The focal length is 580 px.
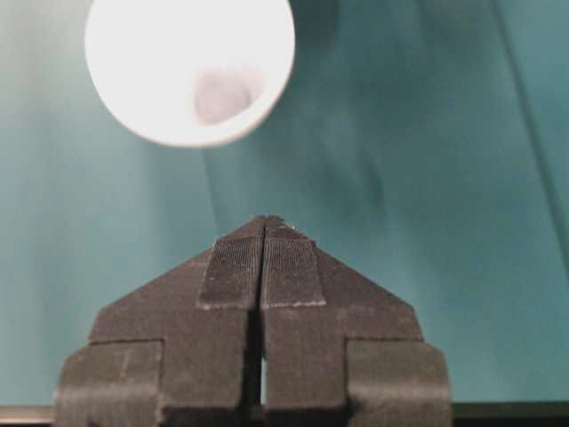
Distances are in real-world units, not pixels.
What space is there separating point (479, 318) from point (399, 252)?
4.7cm

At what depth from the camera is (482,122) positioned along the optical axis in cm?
27.2

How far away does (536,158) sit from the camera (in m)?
0.269

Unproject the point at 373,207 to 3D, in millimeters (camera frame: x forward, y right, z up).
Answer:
(271, 44, 7)

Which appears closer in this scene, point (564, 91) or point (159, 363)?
point (159, 363)

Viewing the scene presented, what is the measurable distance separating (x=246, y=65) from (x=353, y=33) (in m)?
0.055

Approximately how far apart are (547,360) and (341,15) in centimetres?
18.8

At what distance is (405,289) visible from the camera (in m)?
0.267

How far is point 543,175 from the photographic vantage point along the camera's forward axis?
10.55 inches

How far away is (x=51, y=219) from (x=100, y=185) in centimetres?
2.9

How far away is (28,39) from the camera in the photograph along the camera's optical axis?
292mm

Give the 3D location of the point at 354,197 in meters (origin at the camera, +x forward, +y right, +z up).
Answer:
(0.273, 0.035, 0.012)

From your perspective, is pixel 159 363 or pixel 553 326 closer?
pixel 159 363

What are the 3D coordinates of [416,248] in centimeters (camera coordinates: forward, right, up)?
(26.8, 6.3, -1.2)

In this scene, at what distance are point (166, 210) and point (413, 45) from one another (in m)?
0.143

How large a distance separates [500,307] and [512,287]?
10 mm

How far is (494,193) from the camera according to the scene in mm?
269

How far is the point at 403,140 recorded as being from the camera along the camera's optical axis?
0.274 m

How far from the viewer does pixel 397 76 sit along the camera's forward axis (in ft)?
0.908

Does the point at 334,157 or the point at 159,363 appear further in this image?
the point at 334,157

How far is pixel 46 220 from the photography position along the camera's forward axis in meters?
0.282
